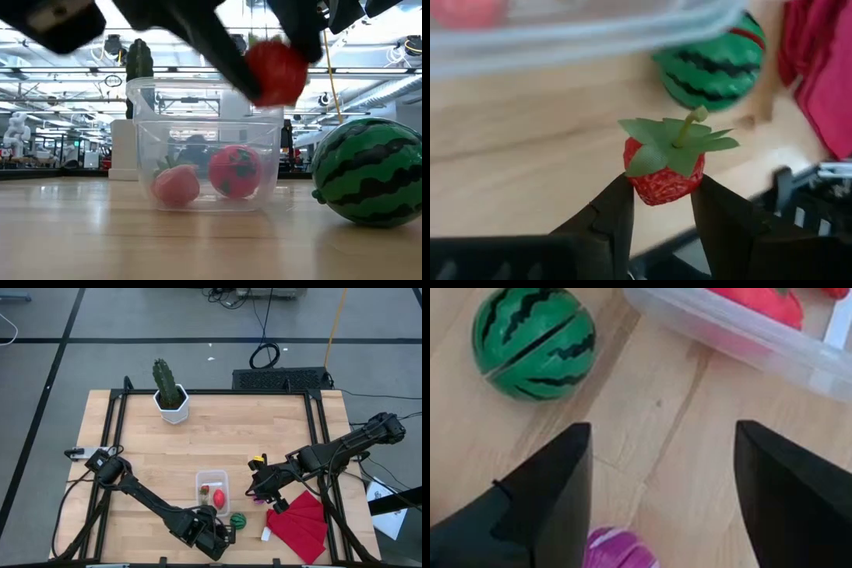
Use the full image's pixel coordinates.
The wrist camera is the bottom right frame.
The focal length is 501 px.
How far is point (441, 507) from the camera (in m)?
0.259
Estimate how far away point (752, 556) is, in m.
0.258
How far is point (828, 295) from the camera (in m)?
0.299
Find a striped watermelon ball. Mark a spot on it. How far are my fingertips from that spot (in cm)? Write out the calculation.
Where the fingertips would meet: pixel (661, 441), depth ≈ 10.9 cm
Striped watermelon ball: pixel (532, 341), depth ≈ 22.5 cm
Ahead = object depth − fingertip depth = 22.5 − 10.9 = 11.6 cm
Right of the fingertips ≈ -4.7 cm
Down from the fingertips ≈ -2.5 cm
Straight-line distance = √(ahead² + right² + down²) = √(11.6² + (-4.7)² + (-2.5)²) = 12.8 cm
